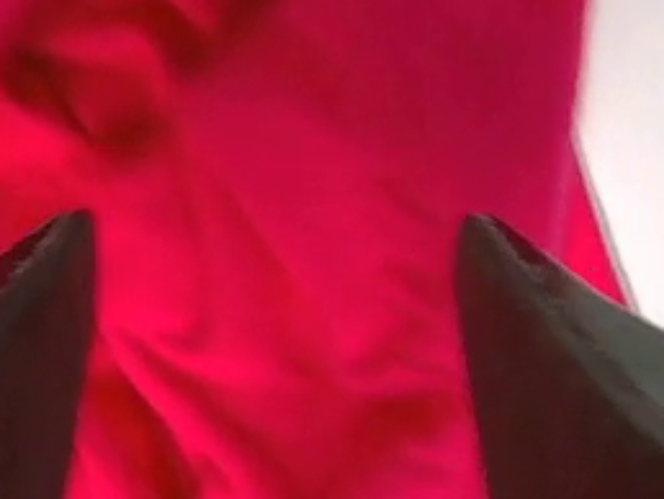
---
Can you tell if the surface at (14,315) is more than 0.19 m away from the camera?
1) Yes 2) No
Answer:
2
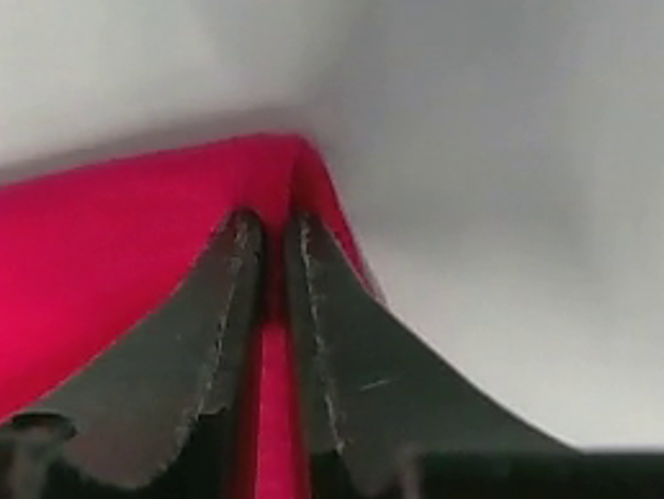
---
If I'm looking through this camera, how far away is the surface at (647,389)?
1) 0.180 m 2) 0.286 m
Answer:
1
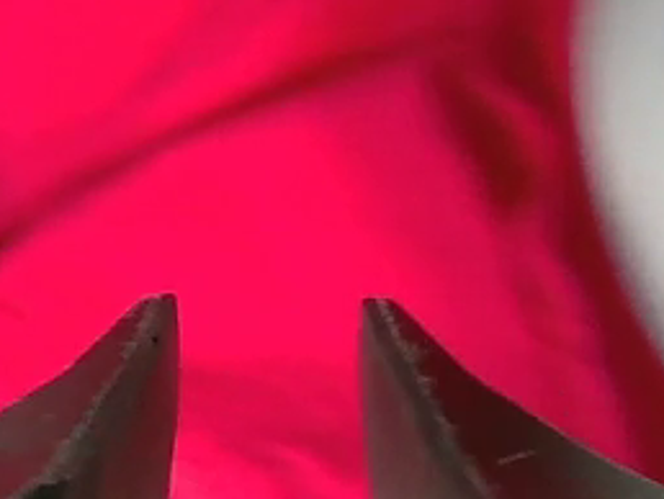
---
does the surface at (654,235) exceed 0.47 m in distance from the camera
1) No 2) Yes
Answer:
1
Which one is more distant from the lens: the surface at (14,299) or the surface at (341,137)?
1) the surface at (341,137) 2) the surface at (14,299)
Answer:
2
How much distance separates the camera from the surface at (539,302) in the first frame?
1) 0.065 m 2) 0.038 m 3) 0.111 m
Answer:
3
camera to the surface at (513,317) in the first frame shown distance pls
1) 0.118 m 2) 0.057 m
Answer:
1
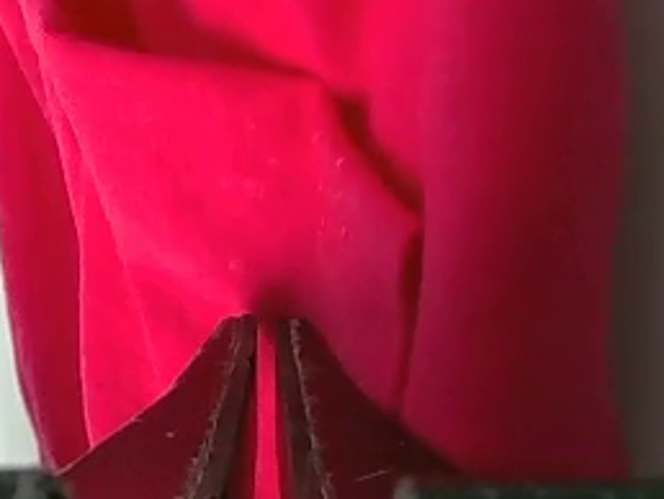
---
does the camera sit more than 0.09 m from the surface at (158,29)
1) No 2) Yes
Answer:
2
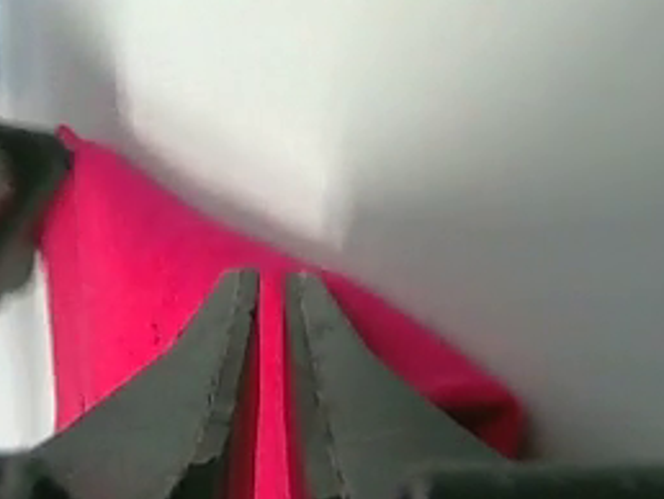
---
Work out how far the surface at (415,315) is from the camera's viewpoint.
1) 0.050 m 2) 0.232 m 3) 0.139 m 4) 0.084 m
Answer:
3
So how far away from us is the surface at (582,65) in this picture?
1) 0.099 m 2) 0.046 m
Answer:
1
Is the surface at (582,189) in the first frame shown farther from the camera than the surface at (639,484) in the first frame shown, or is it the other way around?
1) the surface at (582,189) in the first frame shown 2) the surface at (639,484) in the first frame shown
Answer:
1
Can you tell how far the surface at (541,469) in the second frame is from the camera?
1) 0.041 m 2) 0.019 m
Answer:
1
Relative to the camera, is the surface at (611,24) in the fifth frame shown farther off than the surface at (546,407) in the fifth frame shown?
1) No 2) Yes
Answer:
1
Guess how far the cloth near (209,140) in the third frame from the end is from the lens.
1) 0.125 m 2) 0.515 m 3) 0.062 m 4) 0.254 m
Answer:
4
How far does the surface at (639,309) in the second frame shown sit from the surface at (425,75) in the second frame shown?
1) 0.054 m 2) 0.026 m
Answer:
1
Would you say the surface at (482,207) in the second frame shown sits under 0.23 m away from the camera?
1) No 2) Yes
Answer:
2
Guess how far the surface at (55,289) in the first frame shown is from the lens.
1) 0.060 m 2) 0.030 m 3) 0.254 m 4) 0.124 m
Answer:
4
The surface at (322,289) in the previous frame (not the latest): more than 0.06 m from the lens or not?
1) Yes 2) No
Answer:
1
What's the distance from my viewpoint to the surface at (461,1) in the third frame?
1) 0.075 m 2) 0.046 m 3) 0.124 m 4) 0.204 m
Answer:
4
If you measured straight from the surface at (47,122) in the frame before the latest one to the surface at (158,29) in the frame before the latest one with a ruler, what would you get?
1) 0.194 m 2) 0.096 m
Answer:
2
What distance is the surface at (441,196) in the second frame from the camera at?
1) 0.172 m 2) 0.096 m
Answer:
1
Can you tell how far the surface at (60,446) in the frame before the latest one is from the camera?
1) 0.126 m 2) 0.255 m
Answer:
2
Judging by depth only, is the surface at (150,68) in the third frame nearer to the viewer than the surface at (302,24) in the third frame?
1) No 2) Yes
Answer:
1
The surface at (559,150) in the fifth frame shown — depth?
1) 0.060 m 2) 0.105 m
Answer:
2
